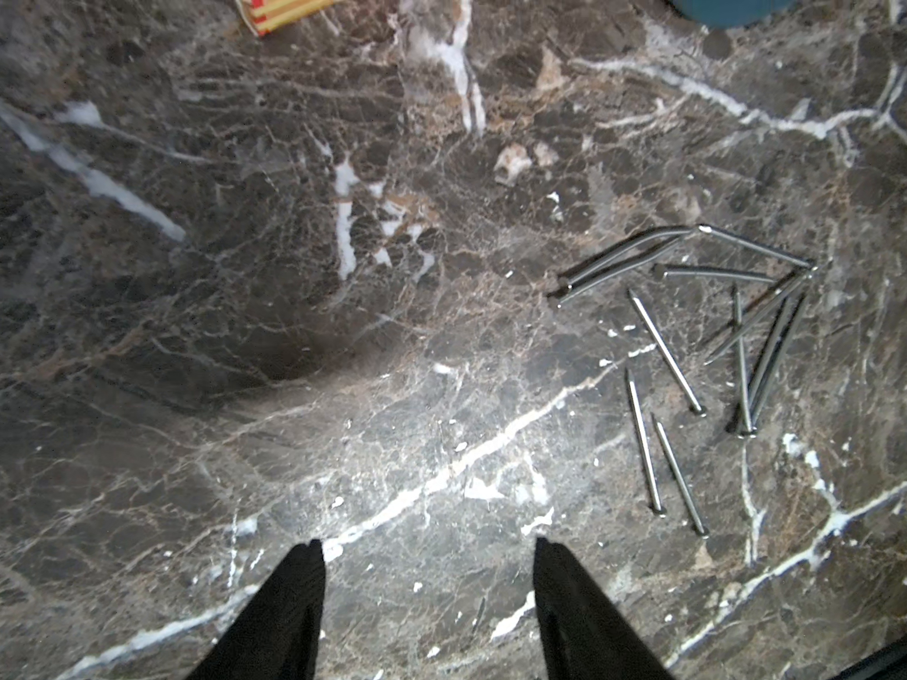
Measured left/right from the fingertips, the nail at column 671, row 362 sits 0.116 metres to the right.
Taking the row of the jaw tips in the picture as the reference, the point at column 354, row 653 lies below it.
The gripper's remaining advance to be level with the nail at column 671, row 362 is 0.102 metres.
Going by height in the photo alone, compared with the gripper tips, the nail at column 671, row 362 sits higher.
